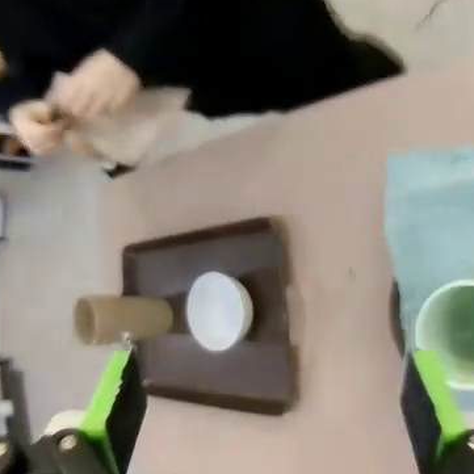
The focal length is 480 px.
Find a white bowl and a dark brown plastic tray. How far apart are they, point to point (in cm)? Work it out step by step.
White bowl: at (218, 306), depth: about 72.2 cm
Dark brown plastic tray: at (251, 378), depth: about 71.3 cm
Difference in the image plane: about 12.3 cm
Depth difference = 72.2 - 71.3 = 0.9 cm
Straight-line distance = sqrt(difference in the image plane^2 + depth difference^2) = sqrt(12.3^2 + 0.9^2) = 12.3 cm
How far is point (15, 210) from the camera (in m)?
3.823
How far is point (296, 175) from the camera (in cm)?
67.5
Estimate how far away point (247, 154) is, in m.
0.736
